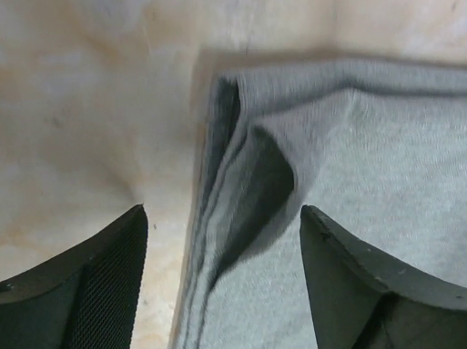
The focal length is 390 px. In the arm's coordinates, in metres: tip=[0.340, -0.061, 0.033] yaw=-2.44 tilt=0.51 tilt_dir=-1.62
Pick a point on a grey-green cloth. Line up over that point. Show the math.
Grey-green cloth: pixel (438, 155)
Spot straight below the gripper: (210, 195)
Gap right in the picture ≈ 0.117 m
Gap up in the picture ≈ -0.001 m
Picture right, in the arm's axes = (cos(yaw), sin(yaw)) = (cos(-2.44), sin(-2.44)) = (-0.764, -0.645)
Picture up, in the arm's axes = (-sin(yaw), cos(yaw)) = (0.645, -0.764)
Move = gap right × picture right + gap up × picture up = 0.117 × (-0.764, -0.645) + (-0.001) × (0.645, -0.764) = (-0.090, -0.075) m
New position = tip + move = (0.340, -0.061) + (-0.090, -0.075) = (0.250, -0.136) m
Distance to move = √((-0.090)² + (-0.075)²) = 0.117 m
Lined up before moving (within 0.02 m)? 0.117 ≥ 0.02, so no
